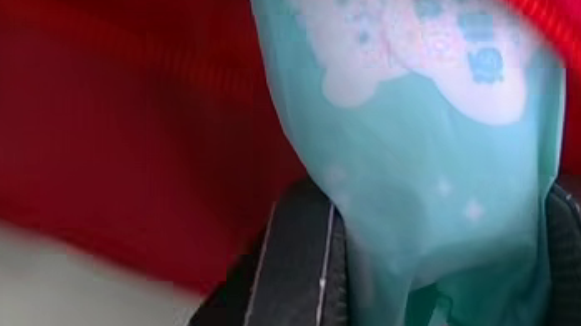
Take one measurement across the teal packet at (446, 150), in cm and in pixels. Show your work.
True size ~ 3.0 cm
Edges: (316, 183), (564, 121)
Size in pixels = sqrt((564 - 316)**2 + (183 - 121)**2) = 256 px
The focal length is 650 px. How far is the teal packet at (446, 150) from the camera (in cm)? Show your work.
Distance from the camera = focal length * true size / size in pixels = 650 * 3.0 / 256 = 7.6 cm
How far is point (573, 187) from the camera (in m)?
0.08
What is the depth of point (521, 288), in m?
0.08
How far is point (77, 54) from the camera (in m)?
0.10
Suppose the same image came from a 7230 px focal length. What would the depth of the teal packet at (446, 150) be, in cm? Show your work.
Distance from the camera = focal length * true size / size in pixels = 7230 * 3.0 / 256 = 84.7 cm
